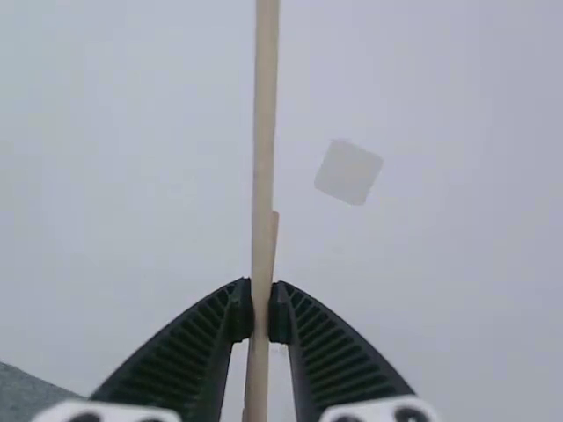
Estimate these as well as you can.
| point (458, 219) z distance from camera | 41cm |
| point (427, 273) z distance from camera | 42cm |
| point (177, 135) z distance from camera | 42cm |
